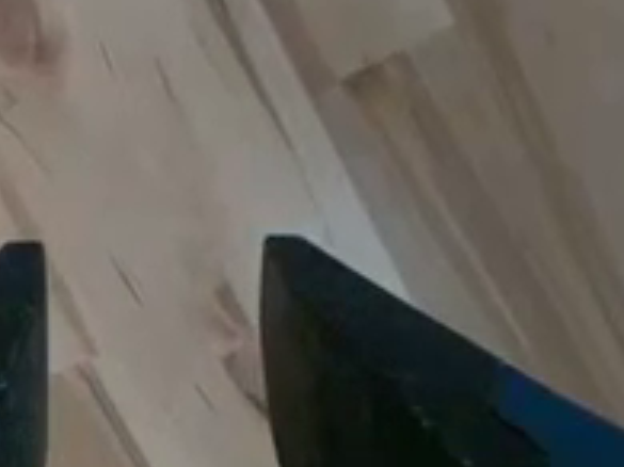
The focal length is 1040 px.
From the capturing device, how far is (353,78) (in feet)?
0.979

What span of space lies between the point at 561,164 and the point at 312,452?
226 mm

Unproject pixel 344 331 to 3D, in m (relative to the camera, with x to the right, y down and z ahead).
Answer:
(0.002, 0.008, 0.086)

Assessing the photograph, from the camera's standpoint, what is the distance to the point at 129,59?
29.4 centimetres

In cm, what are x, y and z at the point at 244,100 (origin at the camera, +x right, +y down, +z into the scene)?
(-1.9, -3.8, 29.9)

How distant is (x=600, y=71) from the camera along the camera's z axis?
0.987 ft

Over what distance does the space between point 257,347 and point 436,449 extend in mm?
246

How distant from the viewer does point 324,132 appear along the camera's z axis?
302mm

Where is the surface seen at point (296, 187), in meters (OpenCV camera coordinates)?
(-0.006, -0.013, 0.305)

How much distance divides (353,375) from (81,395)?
0.812ft

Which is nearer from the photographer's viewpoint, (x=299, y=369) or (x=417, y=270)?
(x=299, y=369)

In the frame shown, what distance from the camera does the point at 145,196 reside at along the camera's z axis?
0.304 m

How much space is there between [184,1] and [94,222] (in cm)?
7.0

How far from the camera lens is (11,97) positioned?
29.5 centimetres

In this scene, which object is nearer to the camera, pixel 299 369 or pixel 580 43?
pixel 299 369

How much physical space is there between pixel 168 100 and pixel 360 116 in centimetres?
5.4

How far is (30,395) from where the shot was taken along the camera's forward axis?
0.269ft

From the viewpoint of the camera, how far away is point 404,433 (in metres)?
0.076

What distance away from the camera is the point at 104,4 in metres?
0.290
